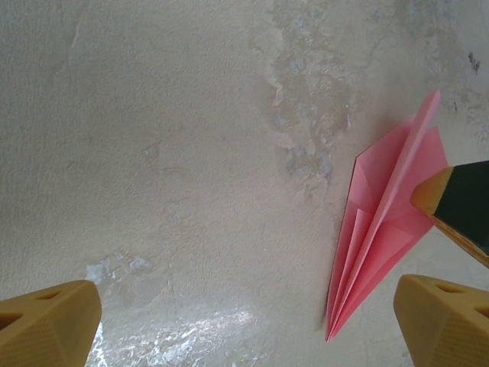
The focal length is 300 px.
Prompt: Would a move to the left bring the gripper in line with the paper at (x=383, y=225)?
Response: No.

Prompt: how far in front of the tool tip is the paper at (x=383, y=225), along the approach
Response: 13.1 cm or so.

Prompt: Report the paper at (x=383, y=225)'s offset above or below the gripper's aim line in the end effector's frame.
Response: It's 6.6 cm down.

